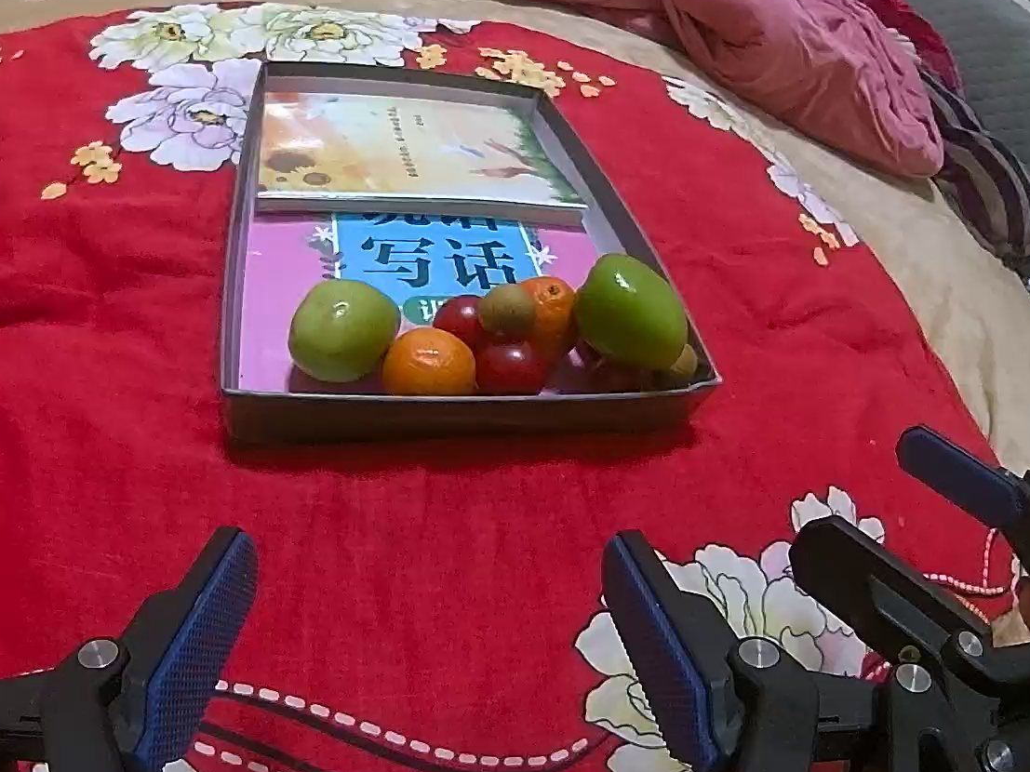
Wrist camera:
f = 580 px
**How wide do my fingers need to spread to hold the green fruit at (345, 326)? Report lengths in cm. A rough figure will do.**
Roughly 4 cm

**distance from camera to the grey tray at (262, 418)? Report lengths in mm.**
Roughly 211 mm

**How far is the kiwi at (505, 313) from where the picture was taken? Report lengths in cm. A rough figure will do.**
Roughly 24 cm

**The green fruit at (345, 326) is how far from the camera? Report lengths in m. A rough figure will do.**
Roughly 0.22 m

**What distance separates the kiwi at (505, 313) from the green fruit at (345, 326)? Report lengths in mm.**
Roughly 67 mm

